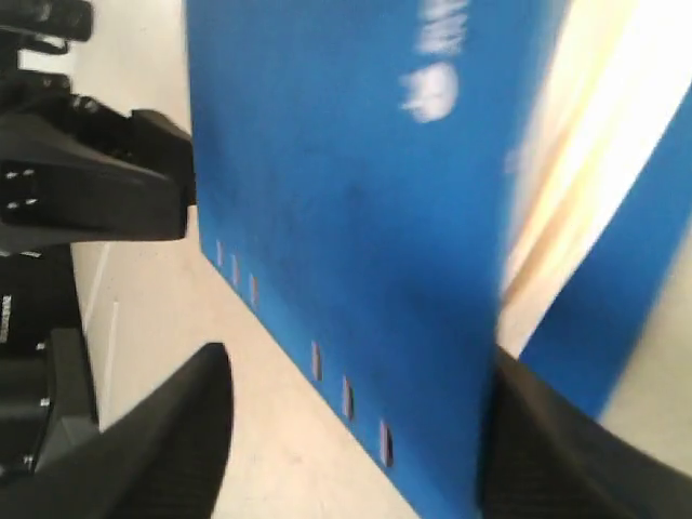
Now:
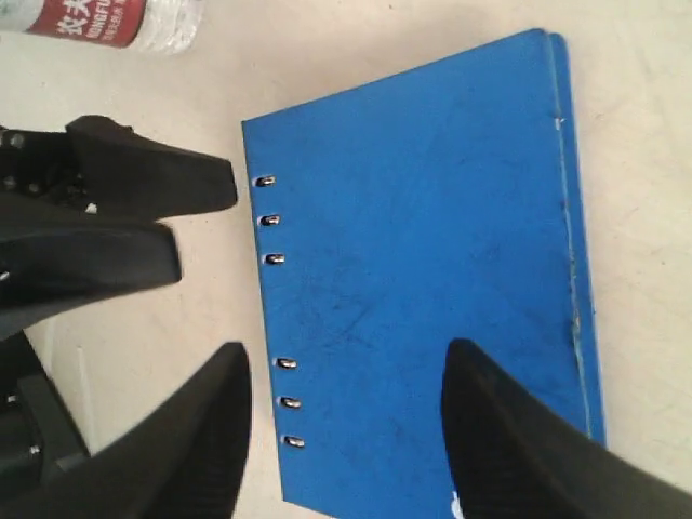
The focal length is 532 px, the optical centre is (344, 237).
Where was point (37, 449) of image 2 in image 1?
[47, 402]
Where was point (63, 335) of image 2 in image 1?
[105, 288]
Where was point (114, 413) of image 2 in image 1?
[129, 375]
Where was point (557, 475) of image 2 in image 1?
on the gripper
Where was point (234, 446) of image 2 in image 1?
on the gripper
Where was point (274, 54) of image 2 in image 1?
out of view
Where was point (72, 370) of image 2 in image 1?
[105, 326]
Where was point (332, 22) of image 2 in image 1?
out of view
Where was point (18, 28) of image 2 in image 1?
out of view
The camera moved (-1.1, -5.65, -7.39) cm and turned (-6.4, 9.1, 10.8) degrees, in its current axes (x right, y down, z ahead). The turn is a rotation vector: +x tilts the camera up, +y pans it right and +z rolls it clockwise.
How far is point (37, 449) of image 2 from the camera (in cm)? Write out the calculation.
Match in image 1: (47, 402)
Lens distortion: small
With the camera's turn undone = (47, 402) rotated by (6.4, -9.1, -10.8) degrees = (-27, 416)
Disparity in x = -27 - 37 = -64 px
Pixels from centre = -27 - 344 = -371 px
Depth = (focal length * move right - pixels from centre * move ahead) / disparity = (532 * (-1.1) - (-371) * (-7.39)) / (-64) = (-585.2 - 2741.69) / (-64) = -3326.89 / (-64) = 52.0 cm
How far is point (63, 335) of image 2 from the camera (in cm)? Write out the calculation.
Match in image 1: (105, 288)
Lens distortion: small
With the camera's turn undone = (105, 288) rotated by (6.4, -9.1, -10.8) degrees = (8, 286)
Disparity in x = 8 - 63 = -55 px
Pixels from centre = 8 - 344 = -336 px
Depth = (focal length * move right - pixels from centre * move ahead) / disparity = (532 * (-1.1) - (-336) * (-7.39)) / (-55) = (-585.2 - 2483.04) / (-55) = -3068.24 / (-55) = 55.8 cm
